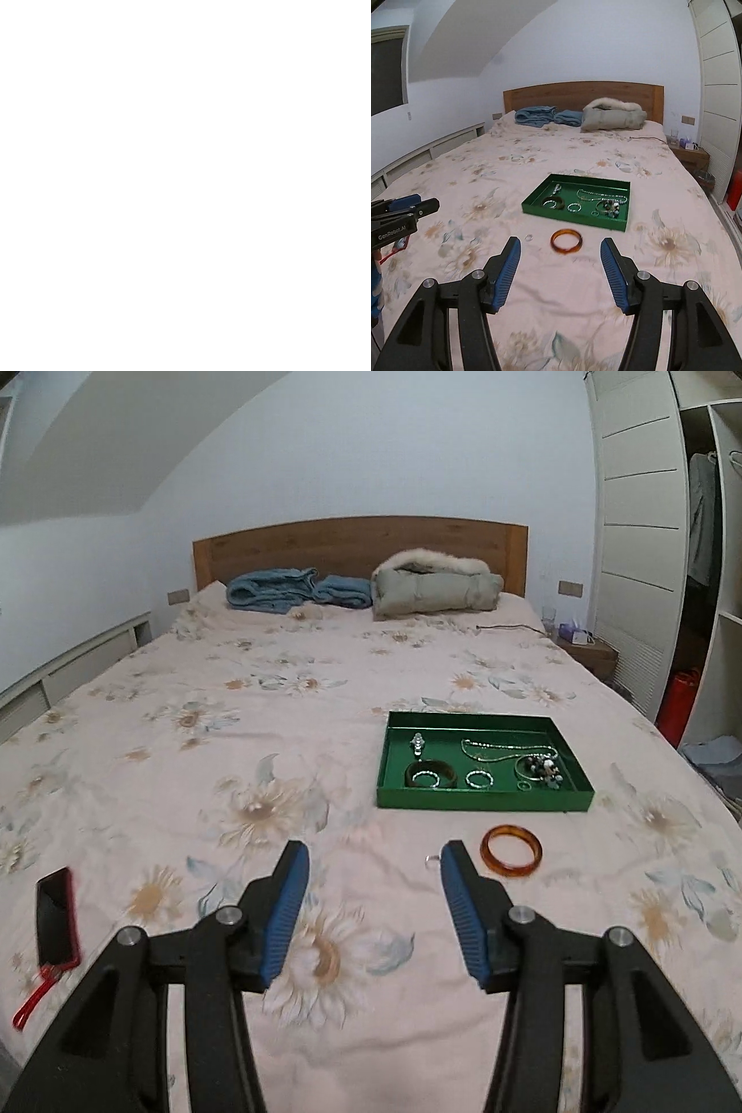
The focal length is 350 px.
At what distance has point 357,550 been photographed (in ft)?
5.431

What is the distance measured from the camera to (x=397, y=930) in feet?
0.979

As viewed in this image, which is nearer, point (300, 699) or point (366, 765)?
point (366, 765)

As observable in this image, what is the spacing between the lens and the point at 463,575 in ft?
4.365

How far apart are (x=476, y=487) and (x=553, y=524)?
0.488 m

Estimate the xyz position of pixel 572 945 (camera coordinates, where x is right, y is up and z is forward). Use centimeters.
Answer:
(4.9, -4.8, 6.4)

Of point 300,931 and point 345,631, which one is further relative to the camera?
point 345,631

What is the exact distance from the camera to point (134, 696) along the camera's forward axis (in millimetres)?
849

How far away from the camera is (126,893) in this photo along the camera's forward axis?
311mm

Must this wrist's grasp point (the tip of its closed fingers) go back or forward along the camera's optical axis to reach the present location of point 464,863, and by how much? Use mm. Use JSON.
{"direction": "back", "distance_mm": 29}

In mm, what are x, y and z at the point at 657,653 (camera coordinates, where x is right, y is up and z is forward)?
(1315, 422, 1181)

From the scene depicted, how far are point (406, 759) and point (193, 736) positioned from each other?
0.415 metres

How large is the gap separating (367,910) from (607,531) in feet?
7.207

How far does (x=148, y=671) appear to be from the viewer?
104.6cm

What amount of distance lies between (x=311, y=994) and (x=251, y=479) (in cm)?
219.3

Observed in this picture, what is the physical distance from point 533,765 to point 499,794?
123 mm

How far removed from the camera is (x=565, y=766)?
50.4 centimetres

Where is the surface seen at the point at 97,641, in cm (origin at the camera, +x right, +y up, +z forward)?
(-154.6, 58.8, 148.1)

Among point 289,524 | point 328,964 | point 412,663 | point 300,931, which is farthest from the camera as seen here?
point 289,524

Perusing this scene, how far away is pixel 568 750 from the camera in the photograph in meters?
0.498

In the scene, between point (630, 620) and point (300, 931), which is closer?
point (300, 931)

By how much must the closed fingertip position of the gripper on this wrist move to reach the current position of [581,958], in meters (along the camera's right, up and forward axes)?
(0.047, -0.010, -0.071)

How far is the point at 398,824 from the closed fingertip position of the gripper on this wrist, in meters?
0.301

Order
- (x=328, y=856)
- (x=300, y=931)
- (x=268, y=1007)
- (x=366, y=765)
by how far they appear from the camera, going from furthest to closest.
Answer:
(x=366, y=765) > (x=328, y=856) > (x=300, y=931) > (x=268, y=1007)

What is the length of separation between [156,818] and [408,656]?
79.6 centimetres

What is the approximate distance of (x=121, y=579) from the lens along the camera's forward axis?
5.182 ft

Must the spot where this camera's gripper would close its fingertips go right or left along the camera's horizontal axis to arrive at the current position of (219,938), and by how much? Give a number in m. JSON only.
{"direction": "left", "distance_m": 0.037}
